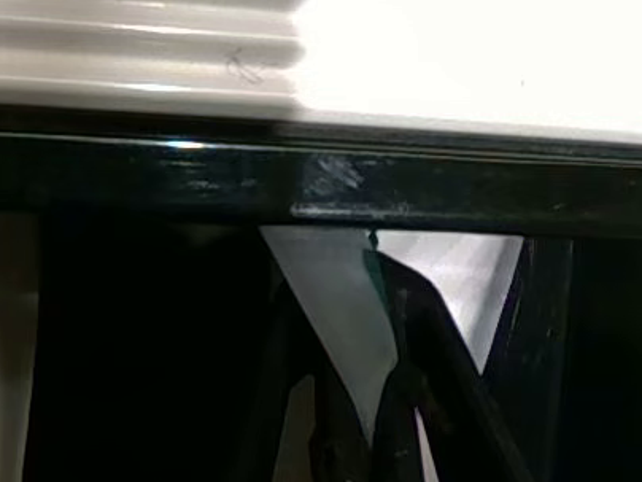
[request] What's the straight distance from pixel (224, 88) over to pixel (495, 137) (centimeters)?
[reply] 2.7 centimetres
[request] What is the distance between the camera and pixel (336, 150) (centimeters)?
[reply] 10.2 centimetres
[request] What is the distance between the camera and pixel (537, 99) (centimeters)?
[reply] 10.5 centimetres
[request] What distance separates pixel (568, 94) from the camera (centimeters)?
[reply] 10.6 centimetres
